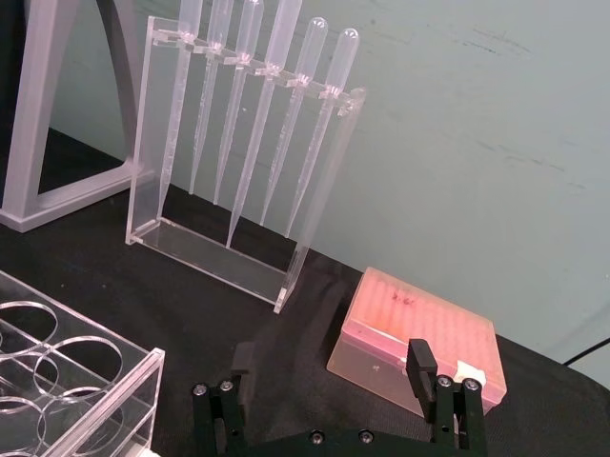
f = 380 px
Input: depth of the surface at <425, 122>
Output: The distance between the lens and the surface at <425, 122> is 60.2 cm.
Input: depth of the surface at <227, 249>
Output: The distance between the lens and the surface at <227, 249> is 36.4 cm.
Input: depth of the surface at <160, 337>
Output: The distance between the lens and the surface at <160, 337> is 26.2 cm.
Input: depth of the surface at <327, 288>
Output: The distance between the lens and the surface at <327, 288> is 37.1 cm.
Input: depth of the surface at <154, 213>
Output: The distance between the lens and the surface at <154, 213> is 34.7 cm.
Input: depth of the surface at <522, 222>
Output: The distance between the lens and the surface at <522, 222> is 61.4 cm.
